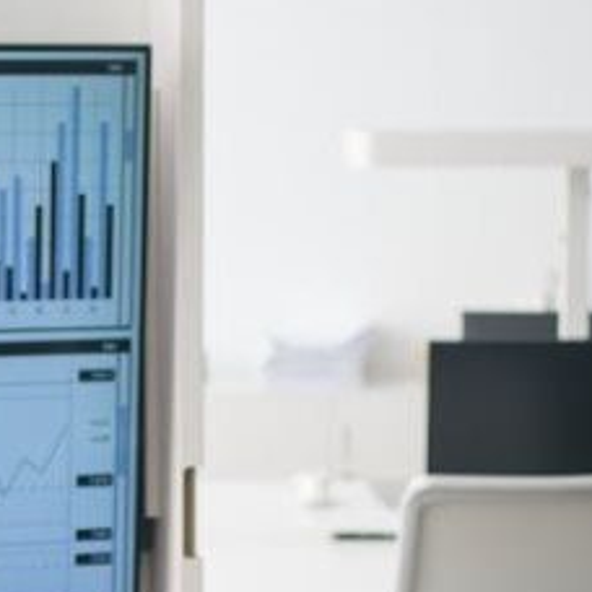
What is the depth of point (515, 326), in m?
6.84
